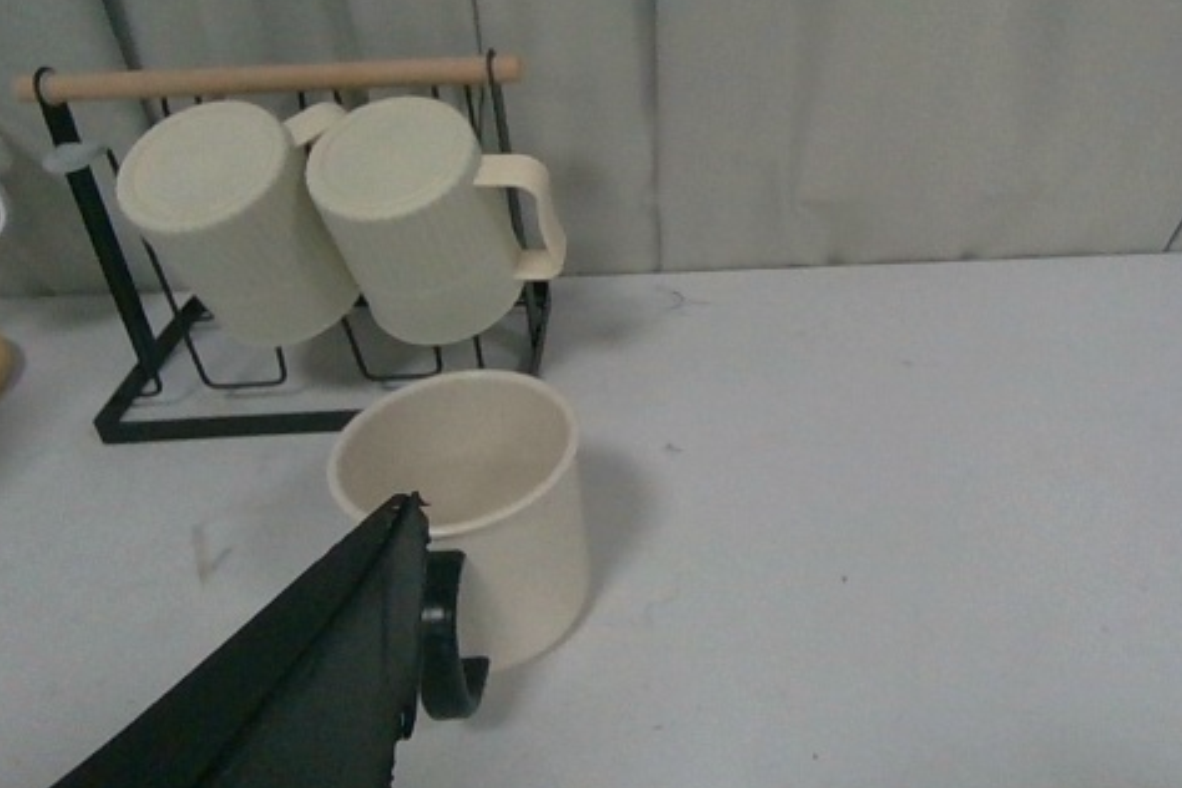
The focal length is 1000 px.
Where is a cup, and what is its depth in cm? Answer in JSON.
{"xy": [480, 445], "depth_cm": 43.3}
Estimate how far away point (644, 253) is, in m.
0.64
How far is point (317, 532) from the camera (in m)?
0.46
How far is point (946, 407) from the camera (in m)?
0.53
